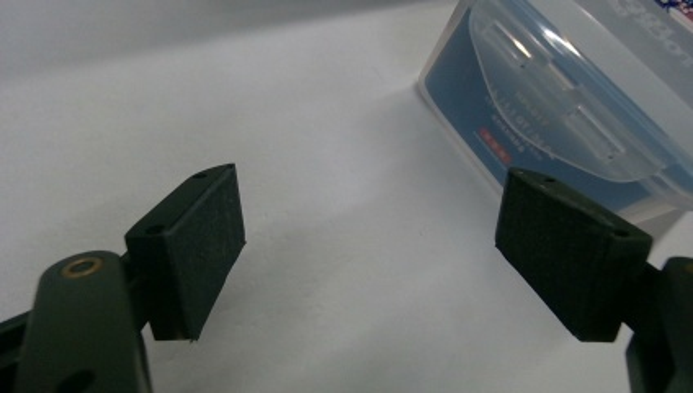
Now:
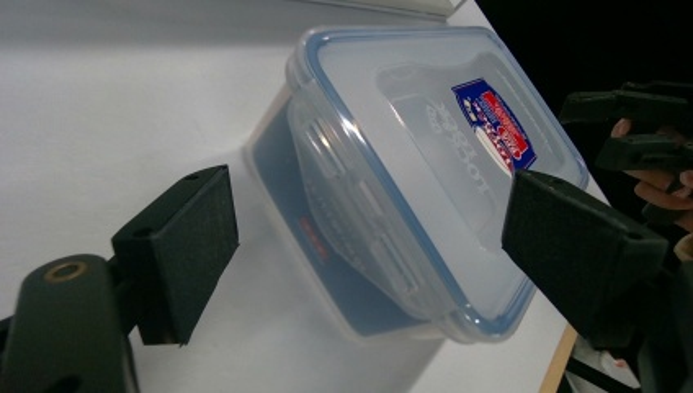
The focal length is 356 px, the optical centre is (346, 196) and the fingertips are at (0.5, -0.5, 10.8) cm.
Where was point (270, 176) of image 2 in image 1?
[445, 99]
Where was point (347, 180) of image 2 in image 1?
[534, 65]
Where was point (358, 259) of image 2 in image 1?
[548, 147]
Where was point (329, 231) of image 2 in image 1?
[514, 129]
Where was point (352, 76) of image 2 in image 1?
out of view
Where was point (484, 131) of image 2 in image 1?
[680, 11]
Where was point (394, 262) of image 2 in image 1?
[593, 131]
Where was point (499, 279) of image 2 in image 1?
out of view
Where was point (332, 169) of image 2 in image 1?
[517, 59]
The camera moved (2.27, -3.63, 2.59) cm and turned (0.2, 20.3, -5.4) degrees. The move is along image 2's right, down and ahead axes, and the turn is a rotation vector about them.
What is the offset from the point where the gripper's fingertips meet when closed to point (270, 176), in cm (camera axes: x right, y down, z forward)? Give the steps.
In image 1: (445, 99)
Lens distortion: small
Without the rotation = (445, 99) rotated by (-0.2, -20.3, 5.4) degrees = (325, 107)
Parallax in y = 107 - 176 = -69 px
Pixels from centre = 107 - 196 = -89 px
Depth = (focal length * move down - pixels from centre * move ahead) / parallax = (356 * (-3.63) - (-89) * 2.59) / (-69) = (-1292.28 - (-230.51)) / (-69) = -1061.77 / (-69) = 15.4 cm
Right of the camera = (x - centre x) * depth / focal length = (270 - 346) * 15.4 / 356 = -3.3 cm
Down from the camera = (y - centre y) * depth / focal length = (176 - 196) * 15.4 / 356 = -0.9 cm
Offset = (right, down, depth) - fingertips = (-3.3, -0.9, 15.4) - (0.5, -0.5, 10.8) = (-3.8, -0.4, 4.6) cm
Between the fingers? no
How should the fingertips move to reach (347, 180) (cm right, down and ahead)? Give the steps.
In image 1: (534, 65)
Lens distortion: small
Without the rotation = (534, 65) rotated by (-0.2, -20.3, 5.4) degrees = (403, 92)
Parallax in y = 92 - 180 = -88 px
Pixels from centre = 92 - 196 = -104 px
Depth = (focal length * move down - pixels from centre * move ahead) / parallax = (356 * (-3.63) - (-104) * 2.59) / (-88) = (-1292.28 - (-269.36)) / (-88) = -1022.92 / (-88) = 11.6 cm
Right of the camera = (x - centre x) * depth / focal length = (347 - 346) * 11.6 / 356 = 0.0 cm
Down from the camera = (y - centre y) * depth / focal length = (180 - 196) * 11.6 / 356 = -0.5 cm
Offset = (right, down, depth) - fingertips = (0.0, -0.5, 11.6) - (0.5, -0.5, 10.8) = (-0.5, 0.0, 0.8) cm
Between the fingers? maybe
